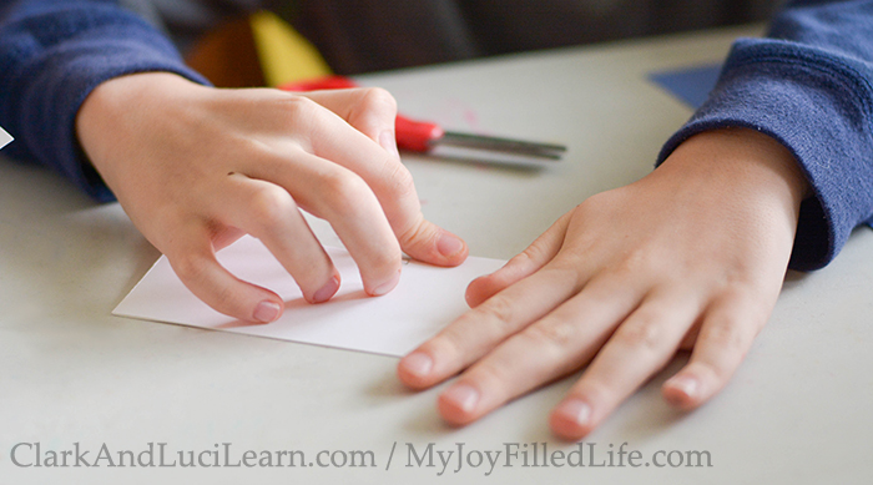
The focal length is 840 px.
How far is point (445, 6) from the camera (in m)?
0.48
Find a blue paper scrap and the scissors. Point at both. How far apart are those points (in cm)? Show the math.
Blue paper scrap: at (689, 82), depth: about 38.0 cm
Scissors: at (437, 135), depth: about 31.5 cm
Difference across the image: about 11.8 cm
Depth difference = 38.0 - 31.5 = 6.5 cm
Straight-line distance = sqrt(difference across the image^2 + depth difference^2) = sqrt(11.8^2 + 6.5^2) = 13.5 cm
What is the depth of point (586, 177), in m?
0.30
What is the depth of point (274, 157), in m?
0.23
